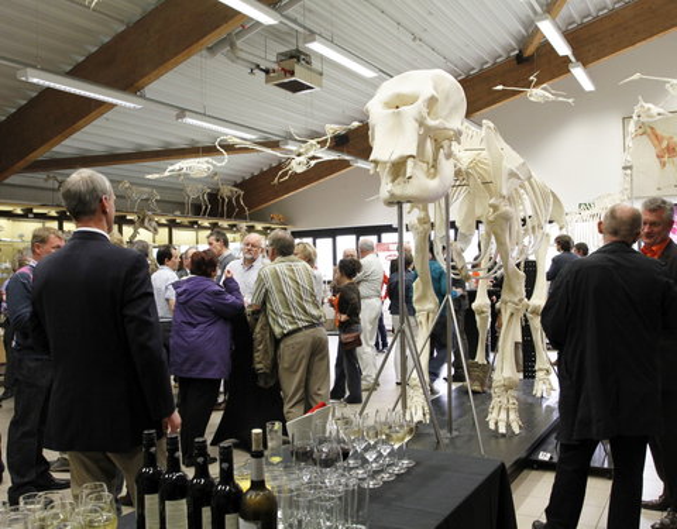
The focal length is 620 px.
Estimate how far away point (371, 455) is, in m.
1.972
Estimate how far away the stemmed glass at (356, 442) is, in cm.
195.2
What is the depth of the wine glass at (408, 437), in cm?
212.9
